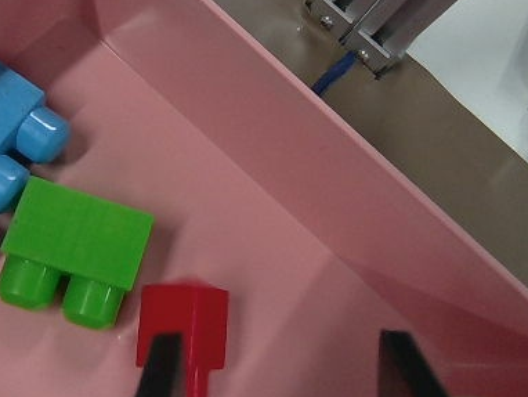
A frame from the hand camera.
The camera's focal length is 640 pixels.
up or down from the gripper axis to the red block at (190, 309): down
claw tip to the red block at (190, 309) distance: 152 millimetres
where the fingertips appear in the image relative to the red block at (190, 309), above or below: below
